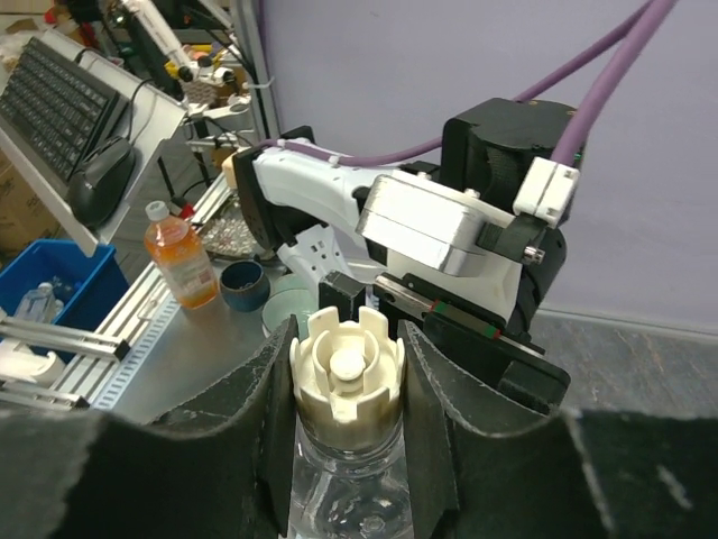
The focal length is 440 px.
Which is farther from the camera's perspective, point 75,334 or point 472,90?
point 75,334

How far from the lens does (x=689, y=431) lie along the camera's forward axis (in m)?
0.033

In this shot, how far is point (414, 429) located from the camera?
106 mm

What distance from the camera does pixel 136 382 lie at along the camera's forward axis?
69.9 centimetres

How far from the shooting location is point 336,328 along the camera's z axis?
0.127m

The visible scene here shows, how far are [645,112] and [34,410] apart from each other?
953 mm

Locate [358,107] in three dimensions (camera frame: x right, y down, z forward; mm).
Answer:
(2, -238, 638)

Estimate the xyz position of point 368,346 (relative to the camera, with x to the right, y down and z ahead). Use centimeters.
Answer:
(0.3, 2.1, 12.3)

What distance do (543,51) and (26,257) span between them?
1.653 metres

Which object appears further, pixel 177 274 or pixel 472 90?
pixel 177 274

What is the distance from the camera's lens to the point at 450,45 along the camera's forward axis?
1.798ft

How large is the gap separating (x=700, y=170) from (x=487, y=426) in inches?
27.11

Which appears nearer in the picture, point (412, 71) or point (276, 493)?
point (276, 493)

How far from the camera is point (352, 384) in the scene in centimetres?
11.6

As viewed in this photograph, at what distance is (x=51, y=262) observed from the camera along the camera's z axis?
1530 millimetres

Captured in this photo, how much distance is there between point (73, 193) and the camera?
474 millimetres

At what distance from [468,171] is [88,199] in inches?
16.61

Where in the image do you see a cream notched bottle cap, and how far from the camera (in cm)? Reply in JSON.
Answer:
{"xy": [347, 362], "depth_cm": 11.8}
